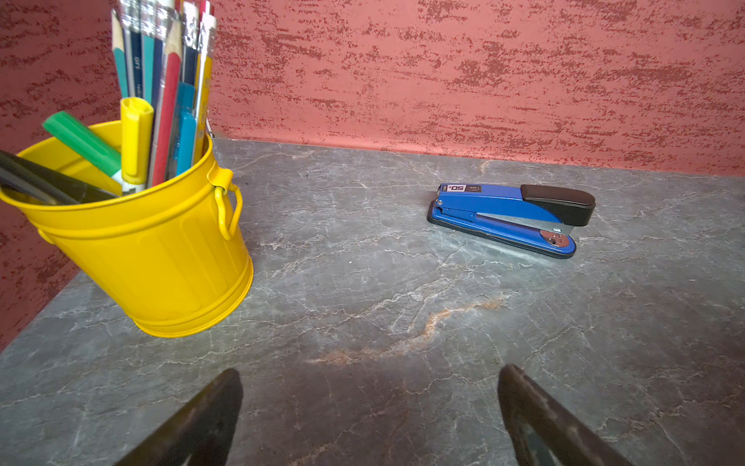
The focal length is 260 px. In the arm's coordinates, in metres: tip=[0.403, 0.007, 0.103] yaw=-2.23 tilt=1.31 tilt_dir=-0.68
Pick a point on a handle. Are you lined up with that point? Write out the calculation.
Handle: pixel (221, 175)
Spot straight below the gripper: (359, 444)
Error right in the image ≈ -0.093 m
Error up in the image ≈ 0.106 m
Image right, in the arm's axes = (cos(yaw), sin(yaw)) = (cos(-2.23), sin(-2.23)) = (-0.612, -0.790)
Image up, in the arm's axes = (-sin(yaw), cos(yaw)) = (0.790, -0.612)
Move = error right · image right + error up · image up = -0.093 · (-0.612, -0.790) + 0.106 · (0.790, -0.612) = (0.141, 0.009) m
Goal = tip + move = (0.403, 0.007) + (0.141, 0.009) = (0.544, 0.016) m
Length of the move = √(0.141² + 0.009²) = 0.141 m
Lined up (within 0.02 m)? 0.141 ≥ 0.02, so no
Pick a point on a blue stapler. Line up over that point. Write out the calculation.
Blue stapler: pixel (529, 217)
Spot straight below the gripper: (359, 444)
Error right in the image ≈ 0.165 m
Error up in the image ≈ 0.168 m
Image right, in the arm's axes = (cos(yaw), sin(yaw)) = (cos(-2.23), sin(-2.23)) = (-0.612, -0.790)
Image up, in the arm's axes = (-sin(yaw), cos(yaw)) = (0.790, -0.612)
Move = error right · image right + error up · image up = 0.165 · (-0.612, -0.790) + 0.168 · (0.790, -0.612) = (0.032, -0.233) m
Goal = tip + move = (0.403, 0.007) + (0.032, -0.233) = (0.435, -0.226) m
Length of the move = √(0.032² + (-0.233)²) = 0.235 m
Lined up already (within 0.02 m)? 0.235 ≥ 0.02, so no
